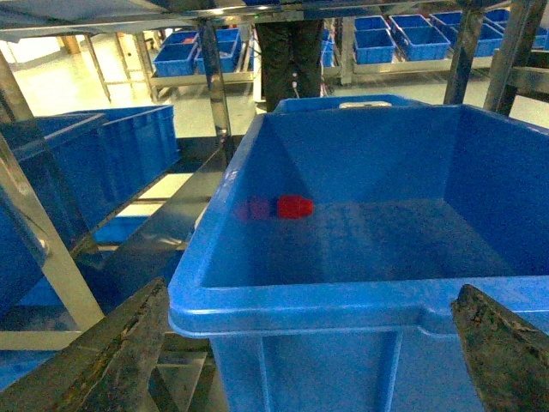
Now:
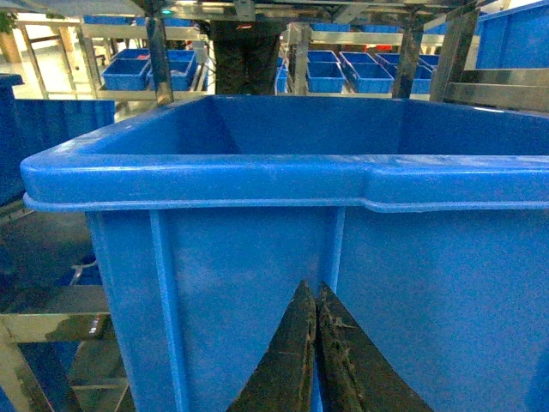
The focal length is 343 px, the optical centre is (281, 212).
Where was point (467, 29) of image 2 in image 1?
[536, 4]
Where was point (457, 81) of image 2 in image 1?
[522, 65]
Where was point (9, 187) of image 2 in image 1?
[99, 206]
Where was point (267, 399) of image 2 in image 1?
on the gripper
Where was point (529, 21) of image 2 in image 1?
out of view
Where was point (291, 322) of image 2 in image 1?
on the gripper
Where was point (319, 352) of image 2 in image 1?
on the gripper
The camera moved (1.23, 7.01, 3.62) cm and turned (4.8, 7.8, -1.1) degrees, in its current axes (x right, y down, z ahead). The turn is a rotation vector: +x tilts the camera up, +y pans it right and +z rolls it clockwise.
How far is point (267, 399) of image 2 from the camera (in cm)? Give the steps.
Match in image 1: it moves with the camera, so can't triangulate
Estimated depth ≈ 6.0 cm
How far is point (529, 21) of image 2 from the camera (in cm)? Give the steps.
Match in image 1: out of view, so can't triangulate
Estimated depth ≈ 80.4 cm
